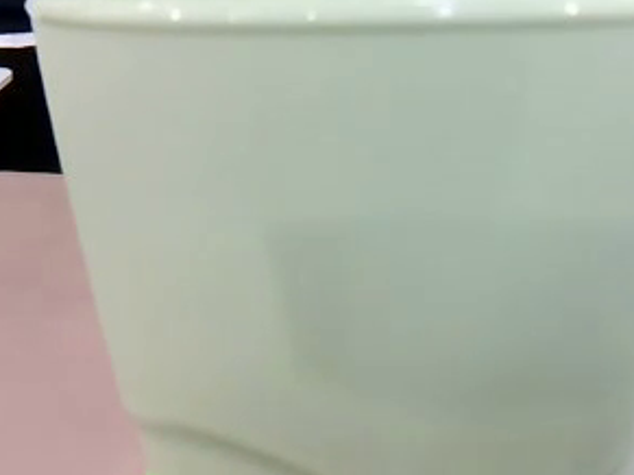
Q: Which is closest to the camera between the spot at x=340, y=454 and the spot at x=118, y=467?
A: the spot at x=340, y=454
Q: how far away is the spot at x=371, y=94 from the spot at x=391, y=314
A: 0.020m
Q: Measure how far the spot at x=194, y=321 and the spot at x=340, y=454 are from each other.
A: 0.020m
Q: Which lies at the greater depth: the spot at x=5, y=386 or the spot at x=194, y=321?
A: the spot at x=5, y=386
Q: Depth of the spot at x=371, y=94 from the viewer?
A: 0.061m
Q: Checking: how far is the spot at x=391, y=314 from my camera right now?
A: 0.070m
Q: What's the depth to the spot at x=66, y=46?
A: 0.069m
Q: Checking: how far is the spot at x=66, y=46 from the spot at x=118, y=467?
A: 0.512m
